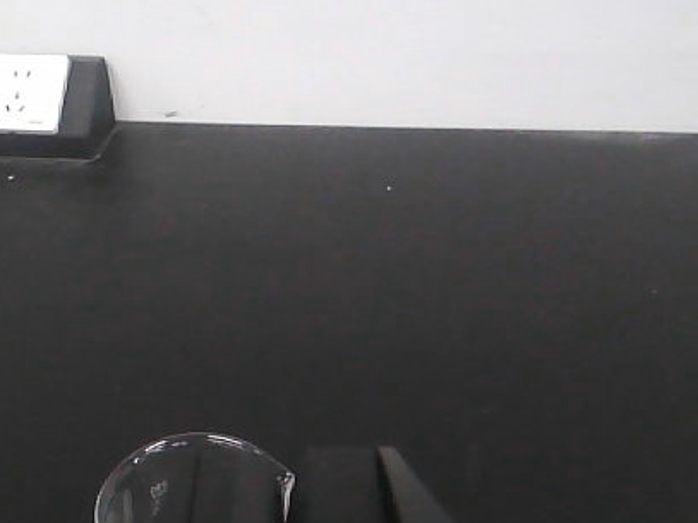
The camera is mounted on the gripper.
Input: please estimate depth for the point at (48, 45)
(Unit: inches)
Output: 32.5 in
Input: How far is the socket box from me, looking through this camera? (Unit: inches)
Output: 31.4 in
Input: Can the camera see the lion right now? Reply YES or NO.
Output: NO
